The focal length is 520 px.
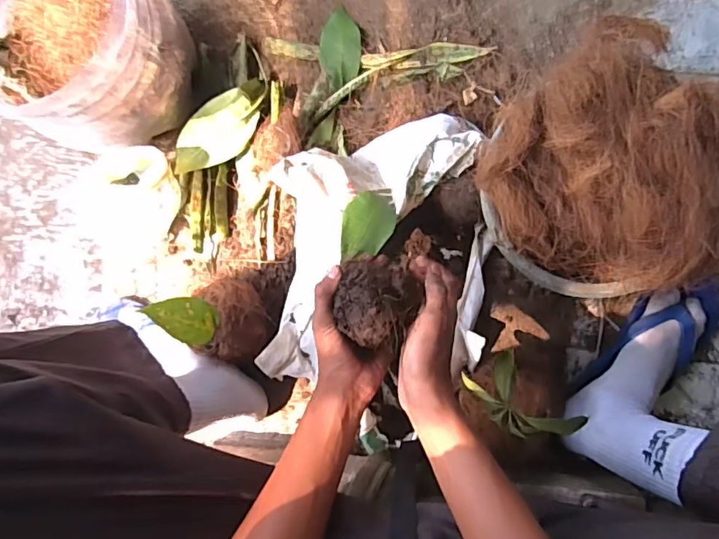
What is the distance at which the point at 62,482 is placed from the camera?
38.5 cm

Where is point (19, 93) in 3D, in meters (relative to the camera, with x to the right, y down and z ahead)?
(-0.411, -0.213, 0.647)

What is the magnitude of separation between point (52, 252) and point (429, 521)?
68.8 centimetres

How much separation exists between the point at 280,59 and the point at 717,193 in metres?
0.600

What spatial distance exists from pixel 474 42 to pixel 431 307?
18.57 inches

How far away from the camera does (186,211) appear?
77.2 cm

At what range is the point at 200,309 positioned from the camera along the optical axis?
652mm

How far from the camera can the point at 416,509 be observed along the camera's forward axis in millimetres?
478

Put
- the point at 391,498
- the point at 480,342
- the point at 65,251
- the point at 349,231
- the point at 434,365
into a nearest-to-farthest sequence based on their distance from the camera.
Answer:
the point at 434,365
the point at 391,498
the point at 349,231
the point at 480,342
the point at 65,251

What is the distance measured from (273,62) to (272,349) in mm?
426

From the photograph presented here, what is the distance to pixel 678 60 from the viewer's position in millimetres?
703

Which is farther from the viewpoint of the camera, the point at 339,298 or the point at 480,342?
the point at 480,342

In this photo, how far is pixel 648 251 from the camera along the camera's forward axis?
0.479 metres

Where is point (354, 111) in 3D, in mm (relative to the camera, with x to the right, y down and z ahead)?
(-7, -231, 759)

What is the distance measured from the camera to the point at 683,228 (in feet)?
1.508

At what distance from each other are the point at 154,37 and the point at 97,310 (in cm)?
39.6

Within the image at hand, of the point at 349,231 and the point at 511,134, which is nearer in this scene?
the point at 511,134

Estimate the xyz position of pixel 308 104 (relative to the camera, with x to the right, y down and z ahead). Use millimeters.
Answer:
(-73, -235, 743)

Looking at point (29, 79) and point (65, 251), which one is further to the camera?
point (65, 251)

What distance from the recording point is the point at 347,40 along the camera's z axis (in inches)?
29.47

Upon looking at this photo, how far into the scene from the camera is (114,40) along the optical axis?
1.888 feet

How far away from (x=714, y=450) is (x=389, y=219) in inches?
15.83

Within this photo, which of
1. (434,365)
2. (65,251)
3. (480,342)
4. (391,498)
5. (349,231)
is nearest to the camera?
(434,365)
